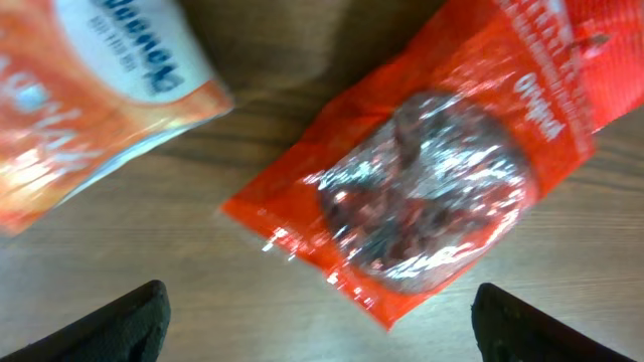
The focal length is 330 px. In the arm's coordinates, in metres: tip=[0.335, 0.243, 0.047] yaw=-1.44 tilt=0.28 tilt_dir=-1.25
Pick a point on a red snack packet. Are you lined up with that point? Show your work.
Red snack packet: pixel (428, 156)
Where the gripper would land: (304, 264)
Gap right in the image ~ 0.042 m
Gap up in the image ~ 0.035 m
Image right, in the arm's axes = (cos(yaw), sin(yaw)) = (cos(-1.44), sin(-1.44)) = (0.130, -0.991)
Image up, in the arm's axes = (-sin(yaw), cos(yaw)) = (0.991, 0.130)
Move = gap right * image right + gap up * image up = 0.042 * (0.130, -0.991) + 0.035 * (0.991, 0.130) = (0.040, -0.037) m
Target = tip + move = (0.335, 0.243) + (0.040, -0.037) = (0.375, 0.206) m
Distance to move = sqrt(0.040**2 + (-0.037)**2) = 0.054 m
Lined up (within 0.02 m)? 0.054 >= 0.02, so no
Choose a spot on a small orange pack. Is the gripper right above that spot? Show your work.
Small orange pack: pixel (111, 86)
Where the gripper would land: (304, 264)
Gap right in the image ~ -0.048 m
Gap up in the image ~ 0.059 m
Image right, in the arm's axes = (cos(yaw), sin(yaw)) = (cos(-1.44), sin(-1.44)) = (0.130, -0.991)
Image up, in the arm's axes = (-sin(yaw), cos(yaw)) = (0.991, 0.130)
Move = gap right * image right + gap up * image up = -0.048 * (0.130, -0.991) + 0.059 * (0.991, 0.130) = (0.052, 0.055) m
Target = tip + move = (0.335, 0.243) + (0.052, 0.055) = (0.387, 0.298) m
Distance to move = sqrt(0.052**2 + 0.055**2) = 0.076 m
Lined up (within 0.02 m)? 0.076 >= 0.02, so no
